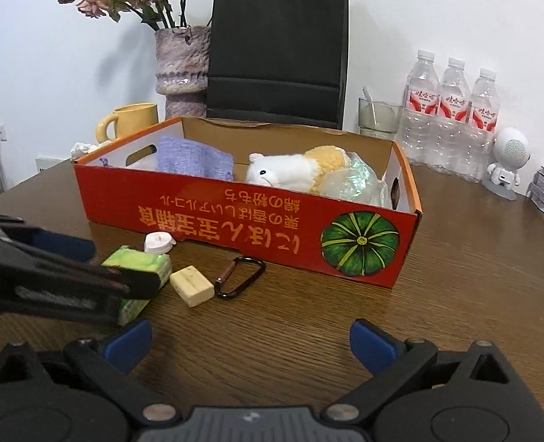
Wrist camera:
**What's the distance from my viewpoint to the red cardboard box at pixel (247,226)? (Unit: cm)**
Roughly 25 centimetres.

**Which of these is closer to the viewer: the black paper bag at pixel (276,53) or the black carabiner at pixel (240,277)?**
It's the black carabiner.

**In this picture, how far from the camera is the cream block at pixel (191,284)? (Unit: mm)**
The depth is 218 millimetres.

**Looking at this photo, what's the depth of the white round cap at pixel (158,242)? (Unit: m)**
The white round cap at pixel (158,242) sits about 0.27 metres away.

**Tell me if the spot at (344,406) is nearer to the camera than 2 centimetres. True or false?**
False

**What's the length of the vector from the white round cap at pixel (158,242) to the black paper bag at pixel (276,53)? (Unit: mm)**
About 410 millimetres.

